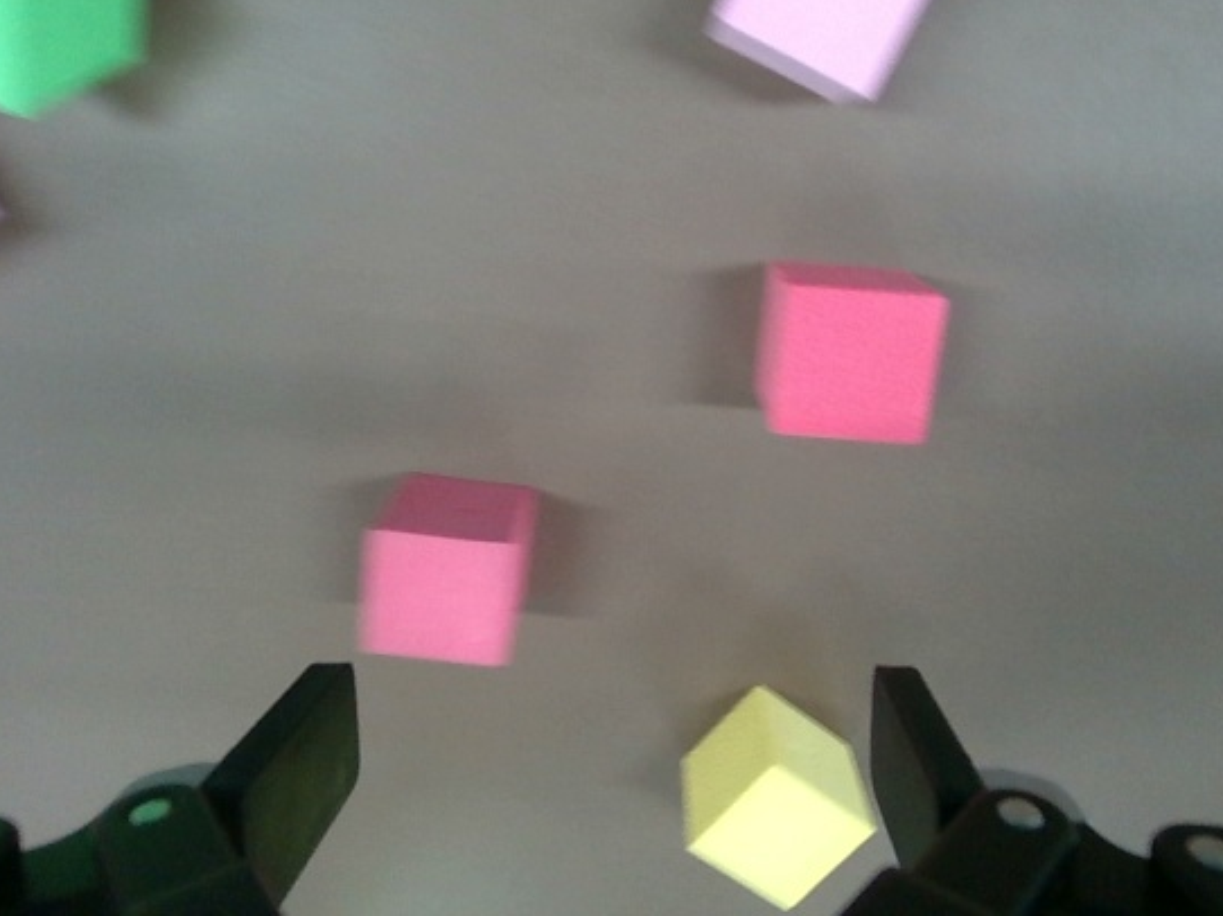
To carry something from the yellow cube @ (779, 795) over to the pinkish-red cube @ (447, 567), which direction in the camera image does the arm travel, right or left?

Left.

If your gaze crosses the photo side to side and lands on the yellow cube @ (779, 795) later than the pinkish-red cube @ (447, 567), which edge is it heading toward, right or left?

Right.

